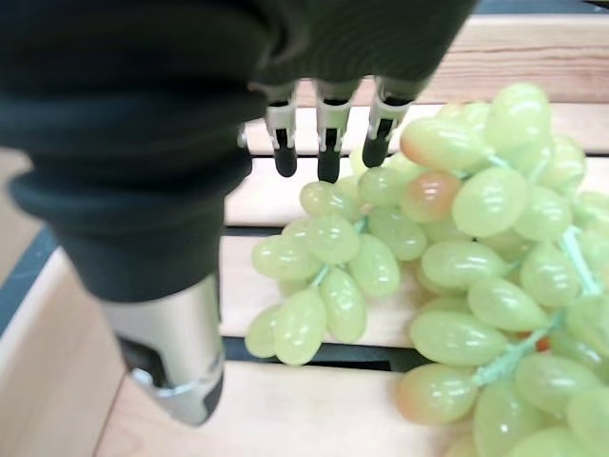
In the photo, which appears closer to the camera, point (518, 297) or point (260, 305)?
point (518, 297)

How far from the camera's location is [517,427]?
11.6 centimetres

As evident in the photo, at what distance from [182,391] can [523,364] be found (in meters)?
0.132

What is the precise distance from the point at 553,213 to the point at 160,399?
162 mm

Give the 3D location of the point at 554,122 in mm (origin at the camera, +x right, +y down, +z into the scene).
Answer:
(197, -90, 223)

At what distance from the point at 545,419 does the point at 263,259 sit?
0.129m

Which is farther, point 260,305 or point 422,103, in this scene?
point 422,103

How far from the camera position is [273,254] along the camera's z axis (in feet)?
0.485

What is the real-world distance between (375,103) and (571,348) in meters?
0.129

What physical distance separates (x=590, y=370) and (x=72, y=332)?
21.1cm

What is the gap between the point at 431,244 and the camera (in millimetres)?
160

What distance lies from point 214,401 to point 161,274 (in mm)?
44

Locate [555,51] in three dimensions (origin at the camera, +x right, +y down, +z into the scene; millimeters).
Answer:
(186, -134, 207)

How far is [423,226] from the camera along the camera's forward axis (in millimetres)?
154

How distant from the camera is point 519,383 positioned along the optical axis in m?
0.121

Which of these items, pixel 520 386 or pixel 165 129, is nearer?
pixel 165 129

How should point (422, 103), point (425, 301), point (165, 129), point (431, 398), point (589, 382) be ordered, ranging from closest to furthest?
point (165, 129) < point (589, 382) < point (431, 398) < point (425, 301) < point (422, 103)

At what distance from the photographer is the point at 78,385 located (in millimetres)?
139

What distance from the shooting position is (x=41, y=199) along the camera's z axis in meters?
0.047

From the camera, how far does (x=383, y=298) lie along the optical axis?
0.173m

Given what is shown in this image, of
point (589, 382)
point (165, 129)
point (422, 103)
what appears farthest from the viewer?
point (422, 103)

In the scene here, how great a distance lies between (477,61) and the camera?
0.217 m

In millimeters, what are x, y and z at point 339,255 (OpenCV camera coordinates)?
(24, 6, 146)
